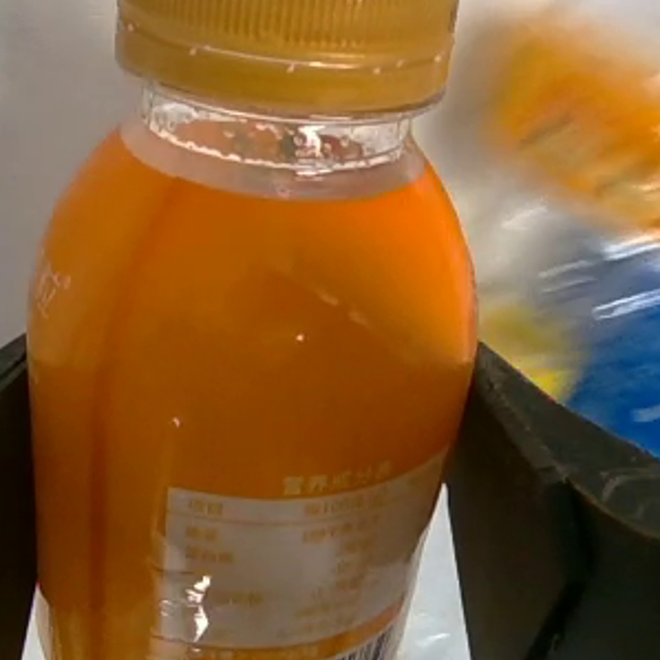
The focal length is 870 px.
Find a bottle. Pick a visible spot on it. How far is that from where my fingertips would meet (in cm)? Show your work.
Where the fingertips would meet: at (252, 351), depth ≈ 14.9 cm
Bottle: at (252, 334), depth ≈ 9.0 cm
Ahead = object depth - fingertip depth = 9.0 - 14.9 = -5.9 cm
Right of the fingertips ≈ 0.2 cm
Down from the fingertips ≈ -0.8 cm
Distance = sqrt(ahead^2 + right^2 + down^2) = sqrt((-5.9)^2 + 0.2^2 + (-0.8)^2) = 6.0 cm
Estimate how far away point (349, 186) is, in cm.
9.6
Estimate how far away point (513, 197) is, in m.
0.216
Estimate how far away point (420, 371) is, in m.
0.100
